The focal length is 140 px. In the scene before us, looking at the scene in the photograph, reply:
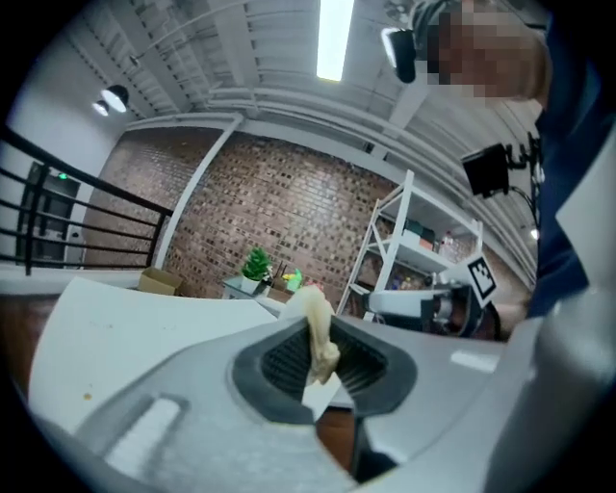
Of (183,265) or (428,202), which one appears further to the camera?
(183,265)

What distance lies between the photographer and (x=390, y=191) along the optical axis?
157.8 cm

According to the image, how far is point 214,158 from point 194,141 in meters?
0.707

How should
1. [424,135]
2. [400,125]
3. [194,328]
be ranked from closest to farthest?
[194,328] < [400,125] < [424,135]

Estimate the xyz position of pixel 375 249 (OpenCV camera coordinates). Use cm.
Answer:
(63.0, 6.6, 141.6)

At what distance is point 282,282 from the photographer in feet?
3.370

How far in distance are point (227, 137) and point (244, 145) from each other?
0.893ft

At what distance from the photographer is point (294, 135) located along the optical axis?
1622mm

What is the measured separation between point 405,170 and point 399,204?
0.943 metres

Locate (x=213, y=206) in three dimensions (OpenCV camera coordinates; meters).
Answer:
(-1.188, -0.434, 1.475)

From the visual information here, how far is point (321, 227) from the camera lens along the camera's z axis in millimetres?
1492

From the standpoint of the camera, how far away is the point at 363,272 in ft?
4.754

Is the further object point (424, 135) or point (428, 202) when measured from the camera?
point (424, 135)

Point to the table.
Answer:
[115, 317]

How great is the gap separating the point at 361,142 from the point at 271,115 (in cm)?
139.7

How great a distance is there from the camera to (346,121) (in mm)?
1277

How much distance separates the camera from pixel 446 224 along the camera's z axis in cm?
107.2

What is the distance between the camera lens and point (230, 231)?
144.8 cm

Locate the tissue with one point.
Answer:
(318, 326)
